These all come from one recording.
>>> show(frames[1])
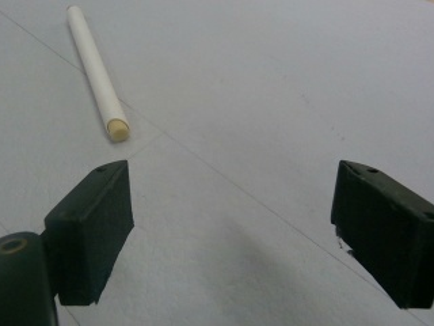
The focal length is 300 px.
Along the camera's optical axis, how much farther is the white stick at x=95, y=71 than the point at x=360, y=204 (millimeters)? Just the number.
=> 103
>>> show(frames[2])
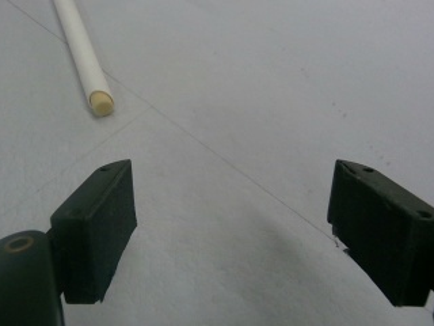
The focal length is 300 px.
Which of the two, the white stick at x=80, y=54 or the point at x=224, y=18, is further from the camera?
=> point at x=224, y=18
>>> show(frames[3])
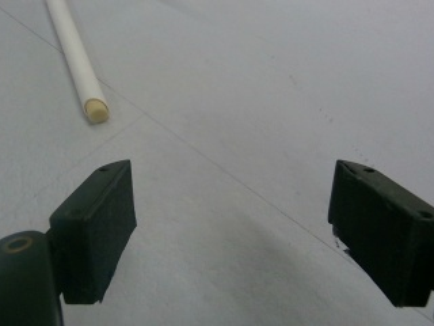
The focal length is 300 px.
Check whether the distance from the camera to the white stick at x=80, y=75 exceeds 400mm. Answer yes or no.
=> No.
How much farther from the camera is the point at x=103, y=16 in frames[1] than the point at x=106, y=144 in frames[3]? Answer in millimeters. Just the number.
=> 94
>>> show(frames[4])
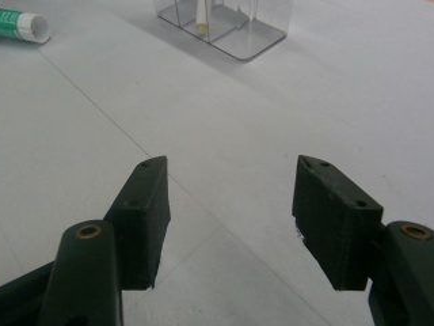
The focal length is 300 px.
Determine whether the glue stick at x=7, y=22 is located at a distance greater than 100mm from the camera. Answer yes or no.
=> Yes.
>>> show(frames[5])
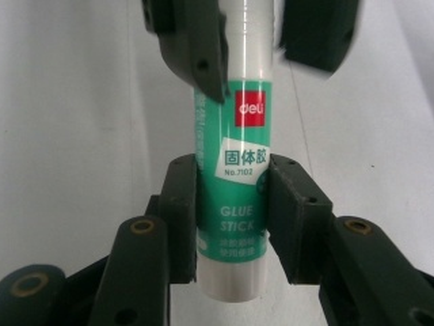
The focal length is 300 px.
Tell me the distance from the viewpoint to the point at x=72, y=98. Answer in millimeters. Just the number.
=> 141
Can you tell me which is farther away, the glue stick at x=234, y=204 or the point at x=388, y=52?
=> point at x=388, y=52
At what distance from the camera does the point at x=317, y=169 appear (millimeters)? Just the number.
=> 158
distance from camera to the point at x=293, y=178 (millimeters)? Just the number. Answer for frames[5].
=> 78
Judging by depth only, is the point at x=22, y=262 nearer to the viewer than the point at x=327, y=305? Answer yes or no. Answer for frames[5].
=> No.
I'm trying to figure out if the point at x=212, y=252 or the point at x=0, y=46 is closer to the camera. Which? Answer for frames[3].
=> point at x=212, y=252
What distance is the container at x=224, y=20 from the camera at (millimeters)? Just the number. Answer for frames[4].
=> 241
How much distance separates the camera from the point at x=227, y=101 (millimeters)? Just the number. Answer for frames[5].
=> 76
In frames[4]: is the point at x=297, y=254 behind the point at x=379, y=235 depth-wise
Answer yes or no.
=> Yes.
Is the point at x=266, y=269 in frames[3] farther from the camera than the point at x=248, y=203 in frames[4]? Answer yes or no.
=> No.
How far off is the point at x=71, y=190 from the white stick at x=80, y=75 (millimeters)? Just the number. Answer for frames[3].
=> 70
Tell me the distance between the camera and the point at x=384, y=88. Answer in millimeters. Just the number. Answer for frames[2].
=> 187
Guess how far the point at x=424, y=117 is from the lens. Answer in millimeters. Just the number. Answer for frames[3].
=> 186
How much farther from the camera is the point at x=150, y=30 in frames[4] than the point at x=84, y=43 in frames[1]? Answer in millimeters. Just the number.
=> 76
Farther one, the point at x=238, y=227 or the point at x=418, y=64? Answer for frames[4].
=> point at x=418, y=64
